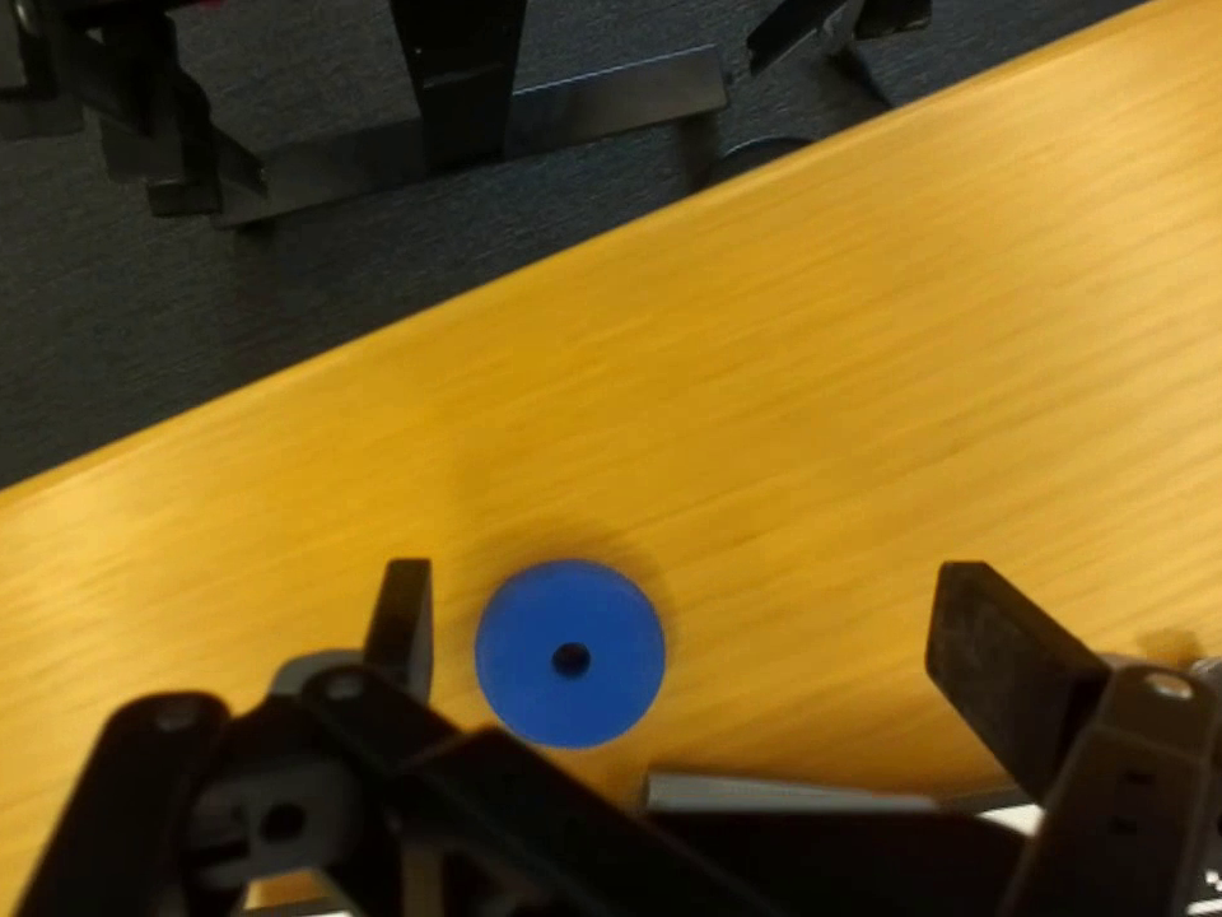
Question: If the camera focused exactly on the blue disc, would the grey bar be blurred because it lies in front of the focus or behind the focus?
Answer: behind the focus

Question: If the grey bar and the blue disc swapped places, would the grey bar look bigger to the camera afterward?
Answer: yes

